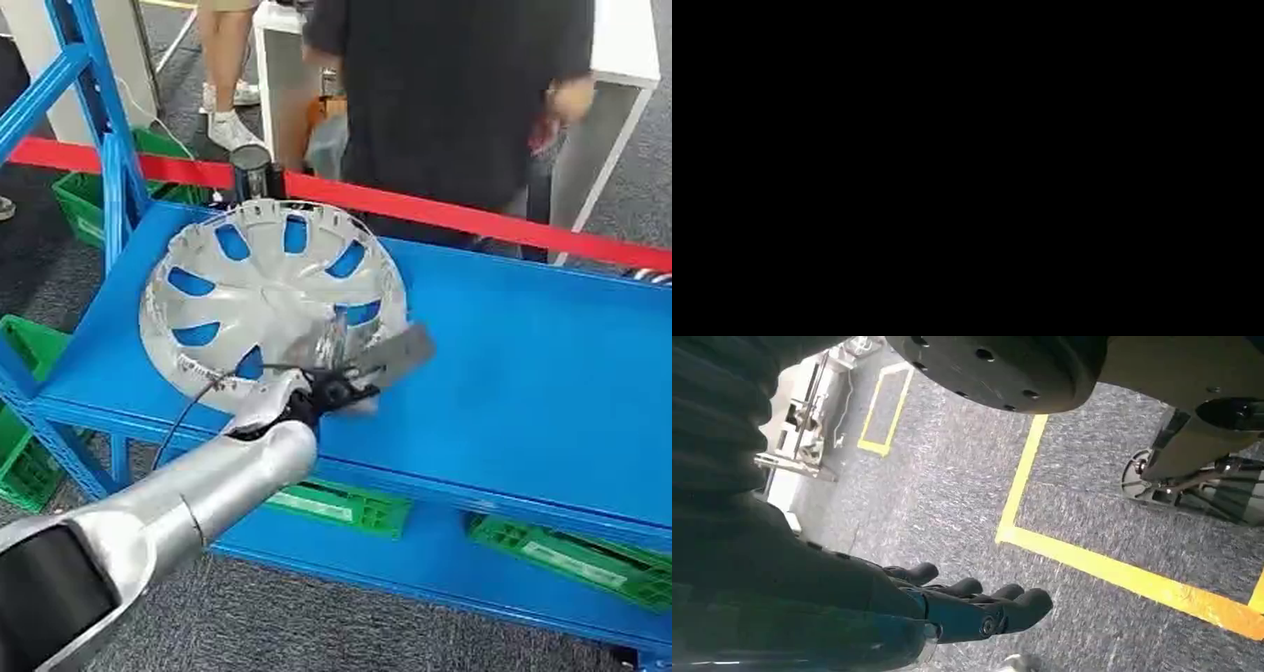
Find the distance between the surface at <1172, 634> and the camera.
A. 0.258 m B. 0.400 m
-> B
What is the Euclidean distance between the surface at <1241, 636> and the surface at <1189, 584>?
A. 0.040 m B. 0.073 m C. 0.021 m D. 0.011 m
-> B
Are the camera and the surface at <1104, 571> less than 0.7 m apart?
A. No B. Yes
-> B
From where this photo was taken, how far away is the surface at <1112, 444>?
A. 0.528 m B. 0.803 m
-> A
Estimate the distance from the camera to the surface at <1178, 636>.
A. 2.233 m B. 1.252 m C. 0.393 m D. 0.702 m
-> C
Depth reading at the surface at <1189, 584>?
A. 0.751 m B. 0.401 m
-> B
Does the surface at <1239, 648> sit beyond the 0.2 m mark from the camera?
A. No B. Yes
-> B
Distance between the surface at <1178, 636> and the surface at <1239, 648> please
A. 0.014 m B. 0.029 m C. 0.059 m D. 0.121 m
-> C
